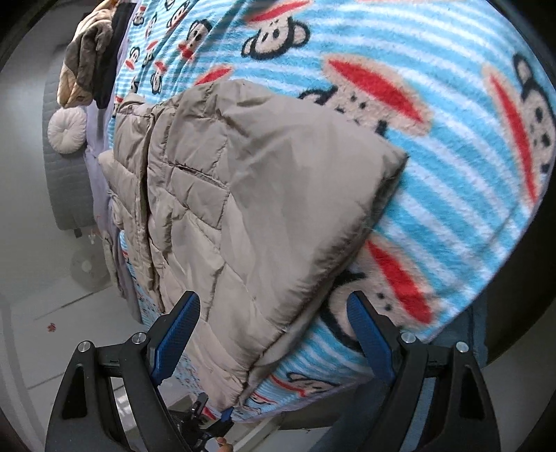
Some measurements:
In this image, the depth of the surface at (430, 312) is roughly 8.9 centimeters.
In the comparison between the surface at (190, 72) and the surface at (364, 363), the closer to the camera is the surface at (364, 363).
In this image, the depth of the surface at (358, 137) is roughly 7.7 centimeters.
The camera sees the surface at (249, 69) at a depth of 13.5 centimeters.
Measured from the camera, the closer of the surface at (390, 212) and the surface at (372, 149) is the surface at (372, 149).
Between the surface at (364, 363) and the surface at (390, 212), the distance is 10.7 centimeters.
